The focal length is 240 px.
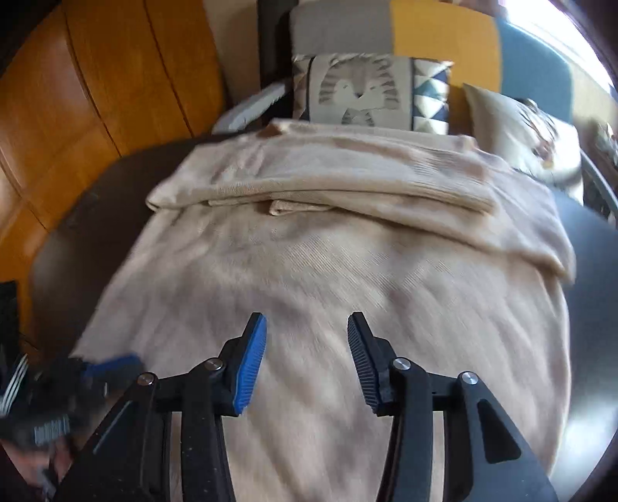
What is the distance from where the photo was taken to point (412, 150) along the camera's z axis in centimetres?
20.7

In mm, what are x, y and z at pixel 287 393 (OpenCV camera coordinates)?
(-10, 78, 122)

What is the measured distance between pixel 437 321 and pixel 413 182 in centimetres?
11.3

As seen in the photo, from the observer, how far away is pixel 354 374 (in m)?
0.125

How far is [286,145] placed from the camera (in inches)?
9.79

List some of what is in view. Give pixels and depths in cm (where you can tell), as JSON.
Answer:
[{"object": "dark round bench", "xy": [77, 232]}, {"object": "cushions", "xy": [371, 93], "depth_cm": 57.0}]

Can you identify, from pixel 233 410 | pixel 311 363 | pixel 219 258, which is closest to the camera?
pixel 233 410

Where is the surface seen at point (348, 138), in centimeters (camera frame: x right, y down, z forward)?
(4.7, -13.1, 23.1)

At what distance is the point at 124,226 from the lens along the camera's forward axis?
288 mm

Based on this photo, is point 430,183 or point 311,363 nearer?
point 311,363

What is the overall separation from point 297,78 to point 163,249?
764 mm

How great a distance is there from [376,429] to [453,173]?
0.219 meters

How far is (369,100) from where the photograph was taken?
22.95 inches

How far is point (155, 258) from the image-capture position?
0.677 ft

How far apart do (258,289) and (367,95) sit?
2.284 ft

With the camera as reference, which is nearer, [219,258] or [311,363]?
[311,363]

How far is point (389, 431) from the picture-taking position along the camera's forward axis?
0.331ft

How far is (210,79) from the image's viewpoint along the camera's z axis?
0.937 meters
